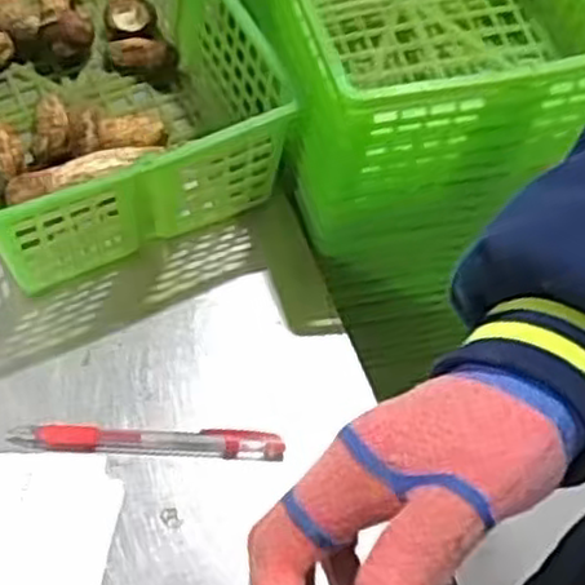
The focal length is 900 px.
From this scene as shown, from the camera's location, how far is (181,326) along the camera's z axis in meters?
0.57

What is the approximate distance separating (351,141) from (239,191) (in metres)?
0.10

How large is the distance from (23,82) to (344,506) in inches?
19.49

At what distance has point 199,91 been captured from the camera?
2.247ft

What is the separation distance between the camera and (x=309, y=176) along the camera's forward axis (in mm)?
600

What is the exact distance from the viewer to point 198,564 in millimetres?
492

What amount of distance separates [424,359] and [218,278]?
268 millimetres

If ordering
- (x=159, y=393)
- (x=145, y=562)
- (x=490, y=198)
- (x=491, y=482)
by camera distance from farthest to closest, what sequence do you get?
(x=490, y=198) → (x=159, y=393) → (x=145, y=562) → (x=491, y=482)

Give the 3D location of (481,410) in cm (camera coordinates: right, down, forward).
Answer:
(5.8, 3.7, 29.3)

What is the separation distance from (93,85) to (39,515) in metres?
0.34

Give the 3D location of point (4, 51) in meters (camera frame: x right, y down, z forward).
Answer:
(-0.221, -0.185, 0.664)

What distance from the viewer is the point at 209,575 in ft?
1.61

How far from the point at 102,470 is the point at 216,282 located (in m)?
0.15

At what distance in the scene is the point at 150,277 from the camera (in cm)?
58.6

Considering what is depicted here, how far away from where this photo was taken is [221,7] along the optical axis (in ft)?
1.98

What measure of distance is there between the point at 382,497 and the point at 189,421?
255 millimetres

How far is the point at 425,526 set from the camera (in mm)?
271

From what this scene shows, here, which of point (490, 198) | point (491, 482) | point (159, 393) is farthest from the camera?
point (490, 198)

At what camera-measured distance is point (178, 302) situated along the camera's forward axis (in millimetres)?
577

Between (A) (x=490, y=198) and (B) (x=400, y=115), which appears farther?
(A) (x=490, y=198)

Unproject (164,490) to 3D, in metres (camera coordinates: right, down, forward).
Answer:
(-0.073, 0.112, 0.510)

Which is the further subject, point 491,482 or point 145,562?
point 145,562

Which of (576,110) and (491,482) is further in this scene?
(576,110)
